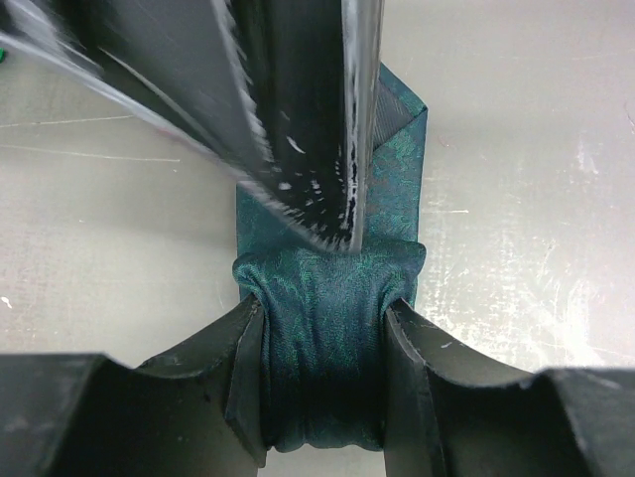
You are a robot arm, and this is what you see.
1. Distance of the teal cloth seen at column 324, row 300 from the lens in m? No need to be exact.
~0.12 metres
